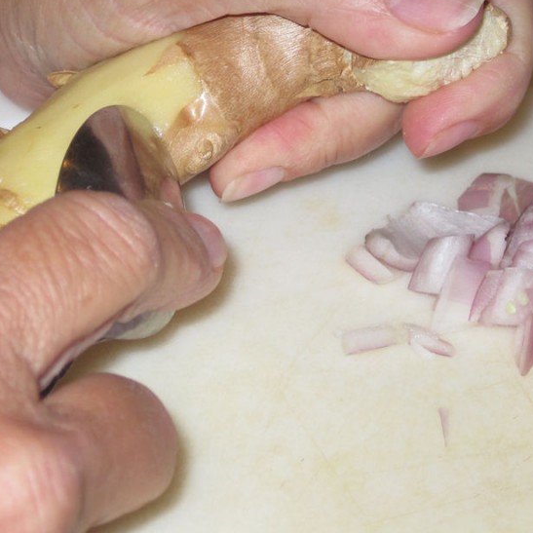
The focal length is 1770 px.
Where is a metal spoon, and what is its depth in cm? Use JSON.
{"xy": [123, 173], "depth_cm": 31.1}
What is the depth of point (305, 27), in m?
0.335
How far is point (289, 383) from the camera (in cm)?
34.6
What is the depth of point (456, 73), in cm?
34.3
